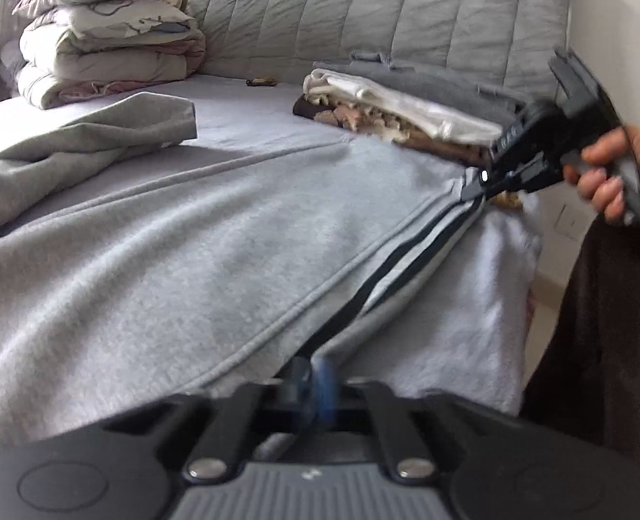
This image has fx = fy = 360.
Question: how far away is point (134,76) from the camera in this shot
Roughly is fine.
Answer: Around 82 cm

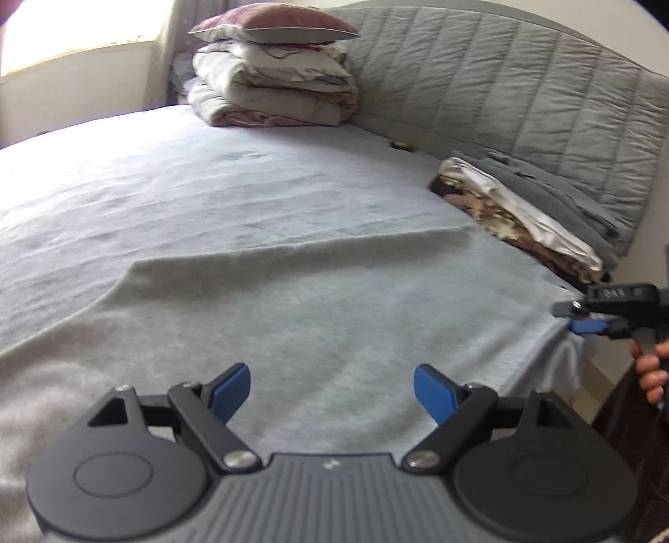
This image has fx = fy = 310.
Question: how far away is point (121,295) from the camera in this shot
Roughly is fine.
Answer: Around 23 cm

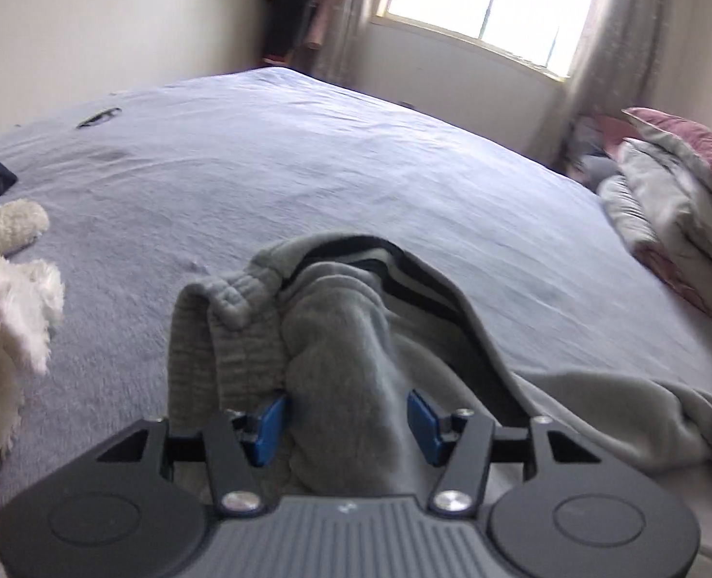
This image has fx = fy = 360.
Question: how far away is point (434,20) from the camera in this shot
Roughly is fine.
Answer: Around 193 cm

